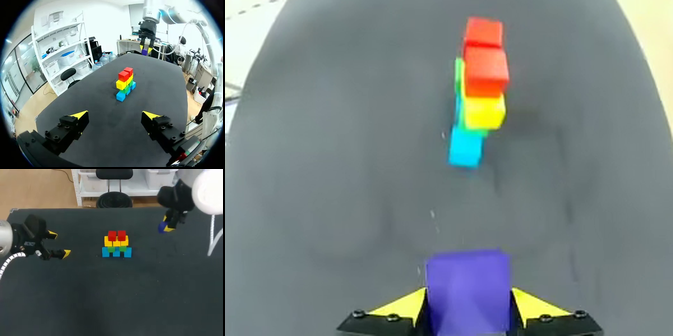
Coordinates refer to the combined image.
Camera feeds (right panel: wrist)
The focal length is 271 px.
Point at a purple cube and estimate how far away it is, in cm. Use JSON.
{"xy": [467, 284], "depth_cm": 10.4}
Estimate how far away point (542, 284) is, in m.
0.27
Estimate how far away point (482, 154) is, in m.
0.30
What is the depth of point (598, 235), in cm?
29.4
